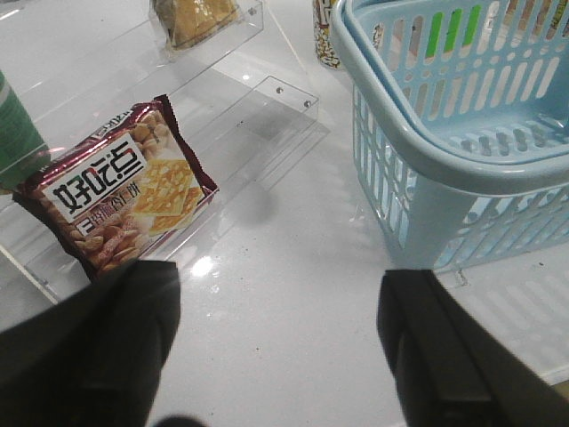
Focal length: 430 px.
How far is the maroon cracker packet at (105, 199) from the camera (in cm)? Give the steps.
Real span: about 13.8 cm
Edges: (53, 232), (190, 147)
Span in the image = sqrt((190 - 53)^2 + (232 - 147)^2) = 161 px
Distance from the camera = focal length * real span / span in the image = 430 * 13.8 / 161 = 36.9 cm
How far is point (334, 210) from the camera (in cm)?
45.8
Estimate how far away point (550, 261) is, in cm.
41.0
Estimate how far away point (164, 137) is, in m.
0.390
